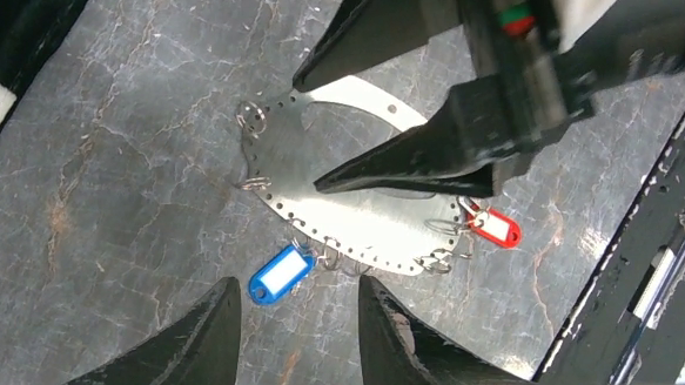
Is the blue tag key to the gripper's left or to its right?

Left.

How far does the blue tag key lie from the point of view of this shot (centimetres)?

About 32.8 cm.

